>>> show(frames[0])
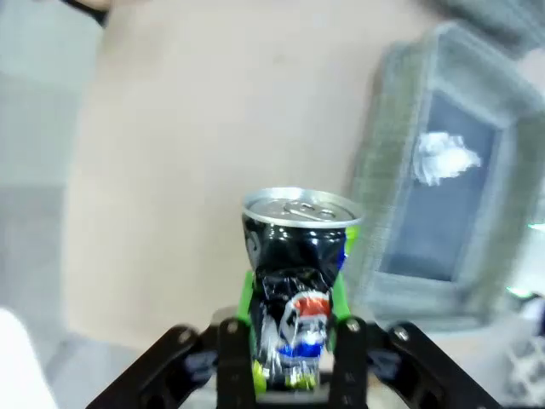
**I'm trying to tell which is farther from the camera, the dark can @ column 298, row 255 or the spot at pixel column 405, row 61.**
the spot at pixel column 405, row 61

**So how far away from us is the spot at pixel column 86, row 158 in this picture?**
249 millimetres

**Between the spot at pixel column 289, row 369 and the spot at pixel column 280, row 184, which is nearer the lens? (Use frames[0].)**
the spot at pixel column 289, row 369

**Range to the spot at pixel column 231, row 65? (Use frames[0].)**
254 millimetres

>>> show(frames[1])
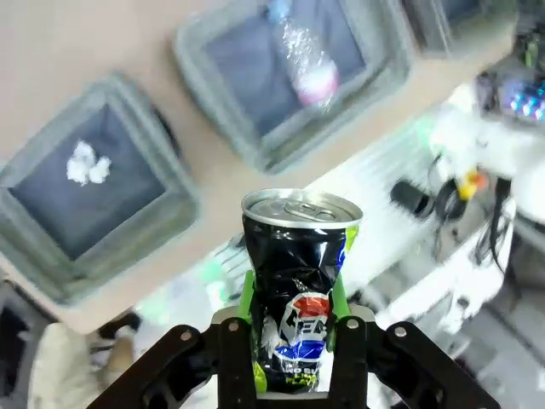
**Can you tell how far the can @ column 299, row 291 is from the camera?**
129 millimetres

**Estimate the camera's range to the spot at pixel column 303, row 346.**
127 millimetres

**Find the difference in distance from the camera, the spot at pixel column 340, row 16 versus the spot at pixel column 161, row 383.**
307 millimetres

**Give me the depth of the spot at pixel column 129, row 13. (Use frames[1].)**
306 millimetres

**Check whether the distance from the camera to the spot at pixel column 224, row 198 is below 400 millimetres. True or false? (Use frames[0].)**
true

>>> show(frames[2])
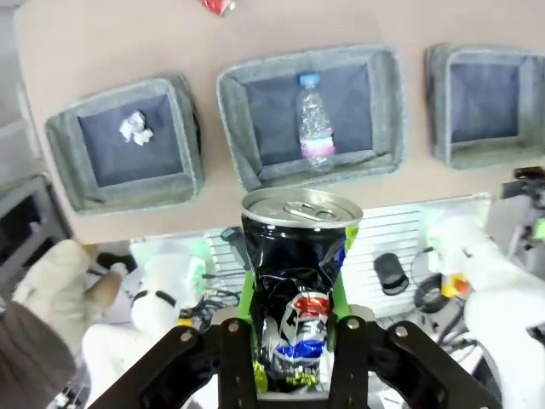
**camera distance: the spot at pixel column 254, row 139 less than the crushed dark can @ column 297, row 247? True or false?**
false

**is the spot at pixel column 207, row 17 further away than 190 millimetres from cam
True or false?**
true

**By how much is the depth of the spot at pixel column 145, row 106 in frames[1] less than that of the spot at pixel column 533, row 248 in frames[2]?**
1257 millimetres

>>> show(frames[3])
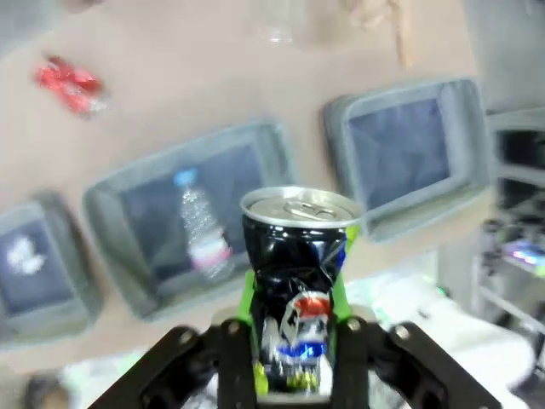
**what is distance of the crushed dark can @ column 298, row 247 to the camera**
126 millimetres

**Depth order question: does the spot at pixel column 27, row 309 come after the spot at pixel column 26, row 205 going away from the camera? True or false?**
true

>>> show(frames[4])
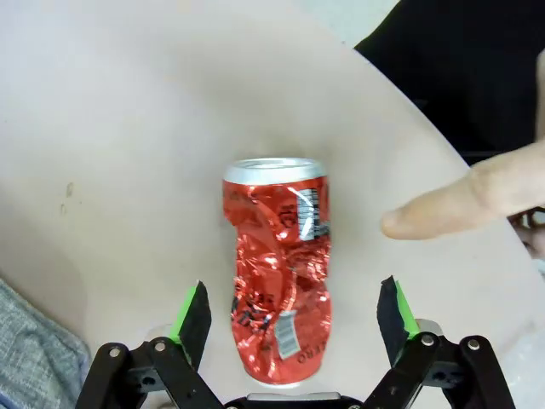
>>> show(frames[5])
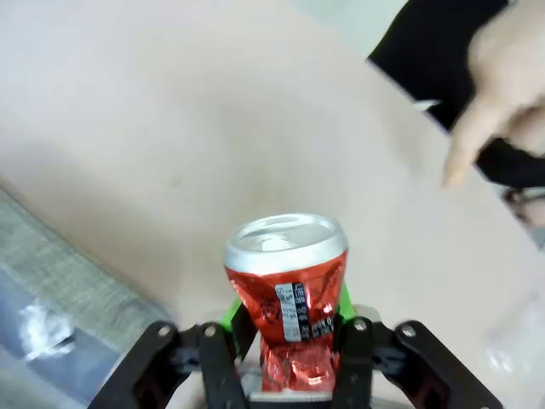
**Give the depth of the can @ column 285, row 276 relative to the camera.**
99 millimetres

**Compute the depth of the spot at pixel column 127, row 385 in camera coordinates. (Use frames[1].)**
80 millimetres

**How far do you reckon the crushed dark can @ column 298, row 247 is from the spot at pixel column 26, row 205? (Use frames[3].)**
422 millimetres

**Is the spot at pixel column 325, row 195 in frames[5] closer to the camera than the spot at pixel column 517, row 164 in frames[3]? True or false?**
true

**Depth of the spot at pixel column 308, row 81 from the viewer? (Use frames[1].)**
382 millimetres

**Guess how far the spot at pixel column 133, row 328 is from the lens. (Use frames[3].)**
486 millimetres

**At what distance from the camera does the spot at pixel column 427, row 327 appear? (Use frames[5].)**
298 millimetres

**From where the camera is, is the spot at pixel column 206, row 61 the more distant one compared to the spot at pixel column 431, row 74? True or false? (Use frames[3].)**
false

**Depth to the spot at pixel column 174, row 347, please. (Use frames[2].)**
96 millimetres

